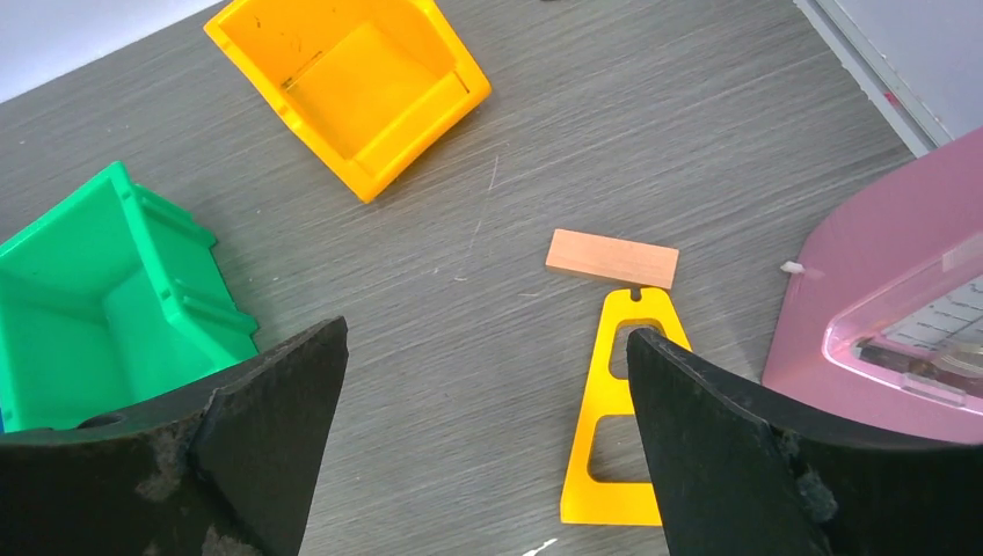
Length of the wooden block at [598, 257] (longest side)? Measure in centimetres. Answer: 7.4 centimetres.
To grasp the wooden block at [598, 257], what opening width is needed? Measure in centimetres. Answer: 2.6 centimetres.
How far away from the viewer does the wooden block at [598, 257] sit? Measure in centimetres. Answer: 30.1 centimetres.
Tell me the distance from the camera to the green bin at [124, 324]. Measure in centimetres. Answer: 38.8 centimetres.
